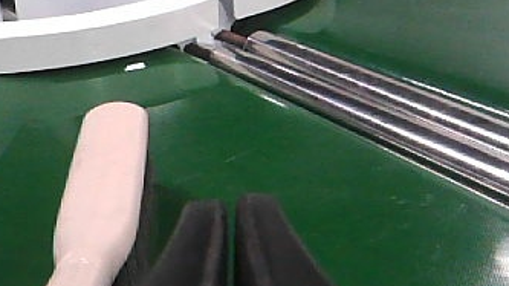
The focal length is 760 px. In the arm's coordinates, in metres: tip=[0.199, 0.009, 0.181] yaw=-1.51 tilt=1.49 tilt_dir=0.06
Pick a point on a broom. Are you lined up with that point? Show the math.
Broom: at (94, 228)
Where the gripper would land if lowered straight down: below the picture
Offset right in the picture ≈ -0.061 m
Offset up in the picture ≈ 0.174 m
Picture right, in the arm's axes = (cos(yaw), sin(yaw)) = (cos(-1.51), sin(-1.51)) = (0.061, -0.998)
Picture up, in the arm's axes = (-sin(yaw), cos(yaw)) = (0.998, 0.061)
Move = offset right × picture right + offset up × picture up = -0.061 × (0.061, -0.998) + 0.174 × (0.998, 0.061) = (0.170, 0.071) m
Goal = tip + move = (0.199, 0.009) + (0.170, 0.071) = (0.369, 0.080) m
Length of the move = √(0.170² + 0.071²) = 0.184 m
Lined up (within 0.02 m)? 0.184 ≥ 0.02, so no
